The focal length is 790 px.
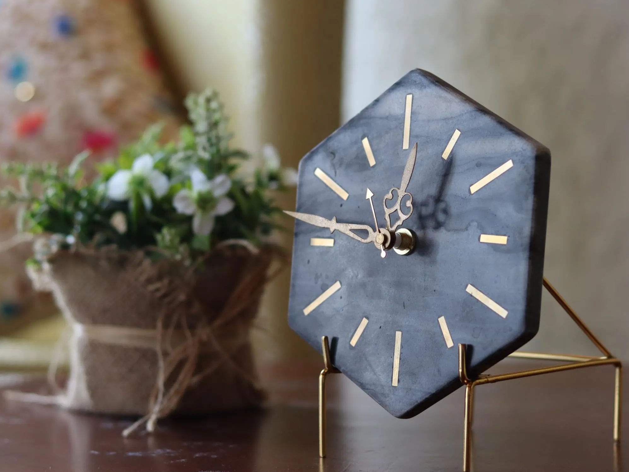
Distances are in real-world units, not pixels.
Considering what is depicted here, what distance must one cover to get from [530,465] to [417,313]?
13 cm

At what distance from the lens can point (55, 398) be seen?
2.84 ft

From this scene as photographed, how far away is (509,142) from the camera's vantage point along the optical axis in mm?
537

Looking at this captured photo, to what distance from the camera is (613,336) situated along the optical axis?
1.32m

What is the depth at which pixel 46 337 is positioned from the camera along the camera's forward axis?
1.63 meters

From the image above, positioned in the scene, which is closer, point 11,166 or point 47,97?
point 11,166

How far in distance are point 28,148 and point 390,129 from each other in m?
0.91

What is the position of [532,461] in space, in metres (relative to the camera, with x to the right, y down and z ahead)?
(0.16, 0.16, 0.57)

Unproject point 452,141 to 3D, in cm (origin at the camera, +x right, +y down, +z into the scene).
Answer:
(10, -7, 58)

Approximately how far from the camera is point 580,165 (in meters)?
1.33

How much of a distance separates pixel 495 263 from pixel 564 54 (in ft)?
3.02

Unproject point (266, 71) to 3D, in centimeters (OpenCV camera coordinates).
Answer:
(-8, -28, 135)

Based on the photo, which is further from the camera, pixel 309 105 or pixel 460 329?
pixel 309 105

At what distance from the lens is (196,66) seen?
5.03ft

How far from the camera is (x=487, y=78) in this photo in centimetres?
142

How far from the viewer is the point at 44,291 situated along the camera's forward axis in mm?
1336

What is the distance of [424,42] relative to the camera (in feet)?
4.91

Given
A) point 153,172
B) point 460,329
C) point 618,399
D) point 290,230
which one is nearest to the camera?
point 460,329

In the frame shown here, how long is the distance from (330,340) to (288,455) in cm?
10

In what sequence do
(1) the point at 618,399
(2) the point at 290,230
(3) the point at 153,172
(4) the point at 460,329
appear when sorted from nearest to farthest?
1. (4) the point at 460,329
2. (1) the point at 618,399
3. (3) the point at 153,172
4. (2) the point at 290,230

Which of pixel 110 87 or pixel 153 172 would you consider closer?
pixel 153 172

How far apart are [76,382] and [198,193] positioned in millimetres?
245

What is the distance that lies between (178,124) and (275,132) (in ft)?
0.64
